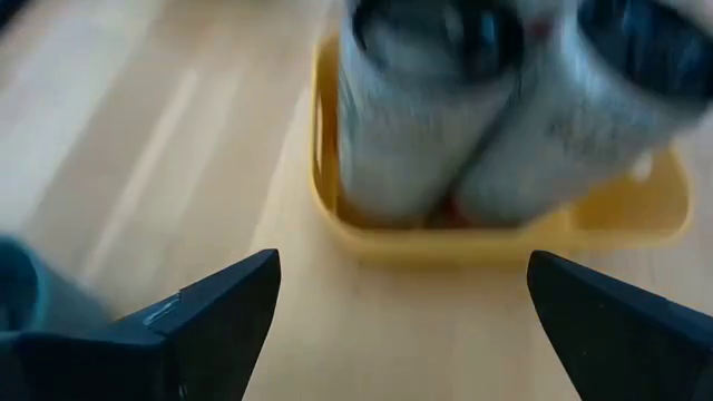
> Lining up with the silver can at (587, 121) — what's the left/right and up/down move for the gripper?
It needs 6.6 cm right and 4.0 cm up.
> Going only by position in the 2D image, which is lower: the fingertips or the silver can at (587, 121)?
The fingertips are lower in the 2D image.
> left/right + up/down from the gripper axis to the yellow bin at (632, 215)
It's 16.2 cm right and 2.9 cm down.
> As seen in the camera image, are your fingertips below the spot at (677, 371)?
No.
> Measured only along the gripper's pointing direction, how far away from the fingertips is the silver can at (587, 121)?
Approximately 2.5 cm.
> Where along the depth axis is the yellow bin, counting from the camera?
It's about 22.6 cm away.
